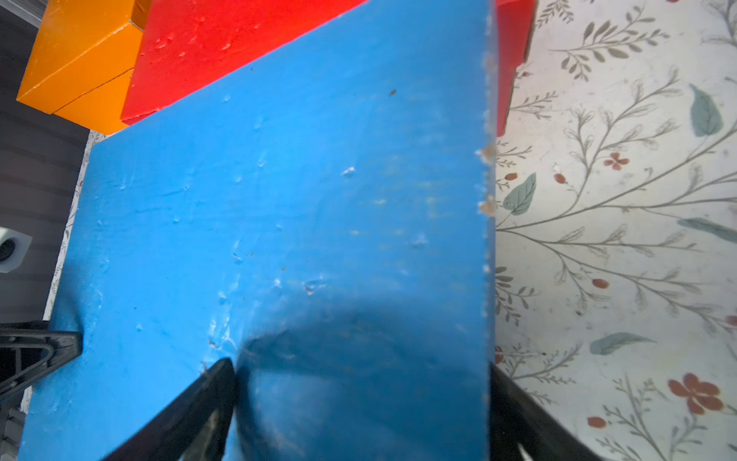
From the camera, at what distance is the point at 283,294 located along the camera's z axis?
0.092 meters

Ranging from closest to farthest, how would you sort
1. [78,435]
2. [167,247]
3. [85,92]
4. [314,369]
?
[314,369]
[167,247]
[78,435]
[85,92]

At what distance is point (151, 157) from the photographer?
0.558ft

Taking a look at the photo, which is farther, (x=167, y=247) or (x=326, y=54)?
(x=167, y=247)

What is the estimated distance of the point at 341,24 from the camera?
0.099 meters

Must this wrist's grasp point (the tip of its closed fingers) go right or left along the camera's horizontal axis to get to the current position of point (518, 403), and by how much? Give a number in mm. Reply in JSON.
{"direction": "right", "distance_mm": 44}

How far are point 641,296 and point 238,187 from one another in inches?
9.50

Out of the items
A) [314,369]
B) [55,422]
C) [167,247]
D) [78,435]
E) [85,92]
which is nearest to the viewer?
[314,369]

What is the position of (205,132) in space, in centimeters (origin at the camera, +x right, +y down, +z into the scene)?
(-8.1, -4.7, 13.8)

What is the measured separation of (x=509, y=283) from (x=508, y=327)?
29mm

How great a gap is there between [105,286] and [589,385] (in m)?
0.323

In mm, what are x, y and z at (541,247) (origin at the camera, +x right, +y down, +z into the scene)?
(134, 15, 187)

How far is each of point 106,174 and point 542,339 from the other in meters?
0.352

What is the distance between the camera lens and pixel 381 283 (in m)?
0.076

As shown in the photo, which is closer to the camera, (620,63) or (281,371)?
(281,371)

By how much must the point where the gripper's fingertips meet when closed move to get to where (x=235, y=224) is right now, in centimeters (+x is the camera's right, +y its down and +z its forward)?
(-5.3, -5.1, 1.6)

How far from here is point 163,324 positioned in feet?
0.421

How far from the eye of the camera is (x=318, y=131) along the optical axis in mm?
95

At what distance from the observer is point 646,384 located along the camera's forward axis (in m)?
0.152

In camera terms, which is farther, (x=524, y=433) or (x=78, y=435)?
(x=78, y=435)

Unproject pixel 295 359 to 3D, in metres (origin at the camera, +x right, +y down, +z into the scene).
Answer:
(-0.021, 0.042, 0.086)

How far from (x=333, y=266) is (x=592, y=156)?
213 mm

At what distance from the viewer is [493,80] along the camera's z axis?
6.9 centimetres

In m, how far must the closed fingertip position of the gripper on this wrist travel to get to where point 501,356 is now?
0.141

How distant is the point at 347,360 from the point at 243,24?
22.5 centimetres

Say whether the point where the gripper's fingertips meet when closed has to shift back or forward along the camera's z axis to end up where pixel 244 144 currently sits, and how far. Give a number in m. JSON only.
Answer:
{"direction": "forward", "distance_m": 0.022}

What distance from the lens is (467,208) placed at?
0.221ft
